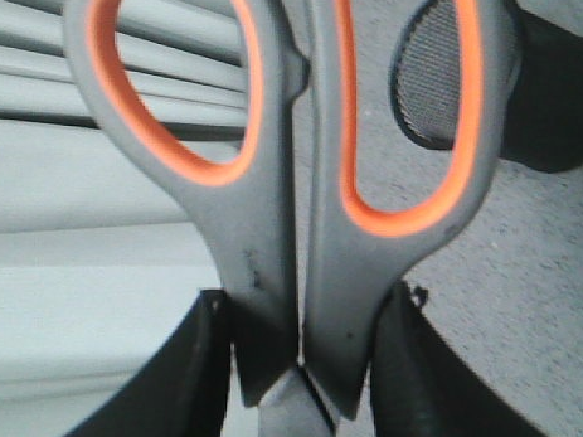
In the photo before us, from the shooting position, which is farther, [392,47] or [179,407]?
[392,47]

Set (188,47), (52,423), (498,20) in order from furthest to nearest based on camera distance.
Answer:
(188,47) > (52,423) > (498,20)

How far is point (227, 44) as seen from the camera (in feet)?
2.343

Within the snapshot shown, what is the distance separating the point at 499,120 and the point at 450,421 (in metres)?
0.053

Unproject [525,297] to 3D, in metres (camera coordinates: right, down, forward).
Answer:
(0.139, 0.047, 0.372)

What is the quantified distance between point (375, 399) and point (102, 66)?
7.7 centimetres

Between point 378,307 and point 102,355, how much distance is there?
46.6 cm

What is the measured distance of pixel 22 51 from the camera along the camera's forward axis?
21.81 inches

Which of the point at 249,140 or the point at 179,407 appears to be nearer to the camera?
the point at 179,407

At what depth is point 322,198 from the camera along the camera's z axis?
106 mm

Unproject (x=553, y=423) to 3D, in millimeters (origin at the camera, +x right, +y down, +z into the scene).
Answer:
(144, 112, 352)

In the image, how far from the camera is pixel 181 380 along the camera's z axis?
0.083 meters

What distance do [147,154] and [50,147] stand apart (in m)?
0.500

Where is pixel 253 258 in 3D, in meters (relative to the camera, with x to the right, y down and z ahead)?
(-0.007, 0.007, 0.114)

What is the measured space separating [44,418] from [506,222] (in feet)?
1.199

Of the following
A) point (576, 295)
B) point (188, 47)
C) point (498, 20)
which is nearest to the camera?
point (498, 20)

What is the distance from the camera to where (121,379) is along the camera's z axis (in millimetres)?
548

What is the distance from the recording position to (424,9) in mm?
326

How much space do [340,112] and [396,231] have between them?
0.073 ft

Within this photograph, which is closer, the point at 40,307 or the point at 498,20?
the point at 498,20

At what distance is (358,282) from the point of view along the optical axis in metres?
0.109

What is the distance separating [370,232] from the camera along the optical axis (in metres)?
0.106

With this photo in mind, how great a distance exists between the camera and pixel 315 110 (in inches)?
4.08
